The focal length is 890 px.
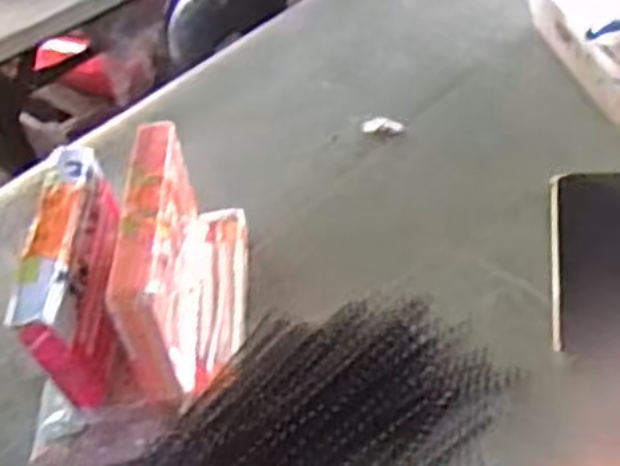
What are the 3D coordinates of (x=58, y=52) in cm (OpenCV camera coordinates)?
(-48.9, -35.9, 182.6)

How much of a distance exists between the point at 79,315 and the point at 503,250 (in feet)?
0.902

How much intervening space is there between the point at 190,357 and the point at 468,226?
0.215 metres

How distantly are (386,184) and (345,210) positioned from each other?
39 millimetres

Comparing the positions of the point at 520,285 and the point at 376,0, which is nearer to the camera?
the point at 520,285

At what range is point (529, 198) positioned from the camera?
0.635 meters

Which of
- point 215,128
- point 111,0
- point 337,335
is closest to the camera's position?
point 337,335

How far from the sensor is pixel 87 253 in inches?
21.91

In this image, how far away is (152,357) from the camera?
0.523 meters

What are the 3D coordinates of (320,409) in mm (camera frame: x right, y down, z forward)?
(7, 100, 520)

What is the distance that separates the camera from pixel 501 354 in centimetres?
54.4

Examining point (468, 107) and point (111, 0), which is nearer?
point (468, 107)

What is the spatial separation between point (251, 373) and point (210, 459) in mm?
60

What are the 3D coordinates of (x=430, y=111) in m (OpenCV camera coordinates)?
(0.102, -0.102, 0.734)

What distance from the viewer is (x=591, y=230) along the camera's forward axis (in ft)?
1.936

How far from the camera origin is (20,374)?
637 mm

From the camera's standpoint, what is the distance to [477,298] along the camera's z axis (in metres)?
0.581

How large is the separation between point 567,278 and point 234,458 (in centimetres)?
23.5

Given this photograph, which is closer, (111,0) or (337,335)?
(337,335)

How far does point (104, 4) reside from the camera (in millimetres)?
1442

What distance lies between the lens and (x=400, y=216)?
26.14 inches

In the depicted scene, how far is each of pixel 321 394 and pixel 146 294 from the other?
11.6 cm

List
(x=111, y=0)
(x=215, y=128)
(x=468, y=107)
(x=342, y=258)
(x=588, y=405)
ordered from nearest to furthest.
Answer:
(x=588, y=405)
(x=342, y=258)
(x=468, y=107)
(x=215, y=128)
(x=111, y=0)
